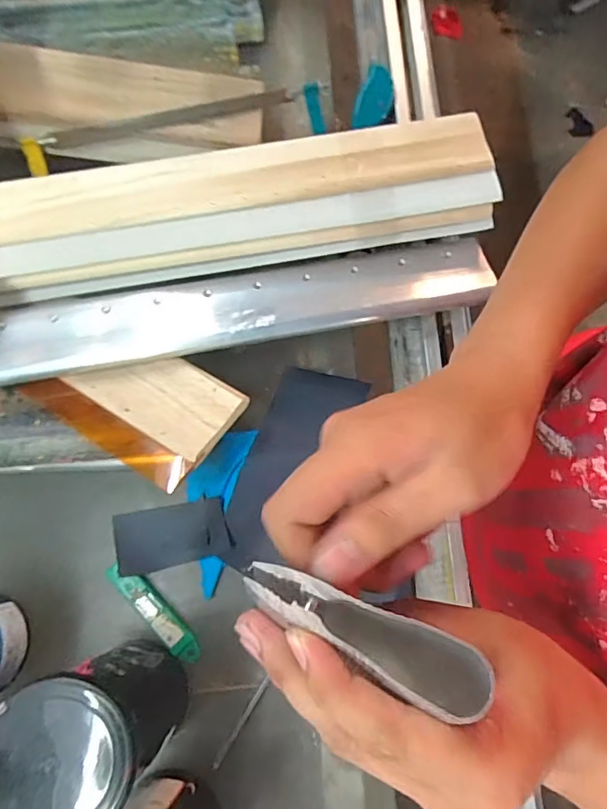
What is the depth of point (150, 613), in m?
0.519
